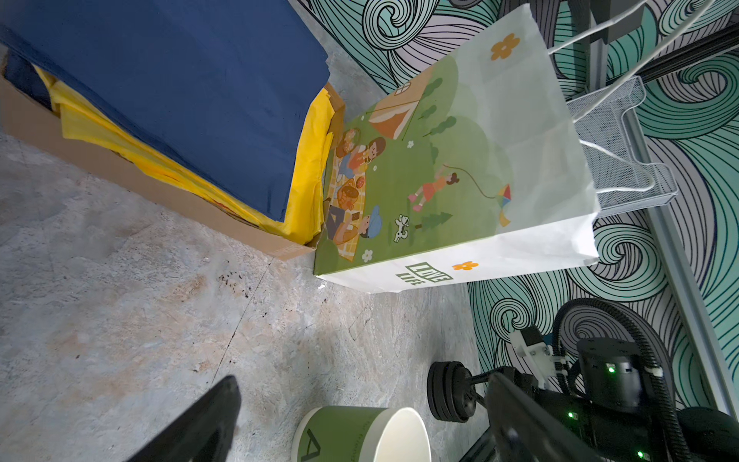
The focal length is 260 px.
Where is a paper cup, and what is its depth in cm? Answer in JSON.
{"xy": [342, 434], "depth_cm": 21.8}
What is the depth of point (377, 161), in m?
0.311
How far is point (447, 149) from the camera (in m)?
0.253
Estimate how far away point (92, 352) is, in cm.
16.7
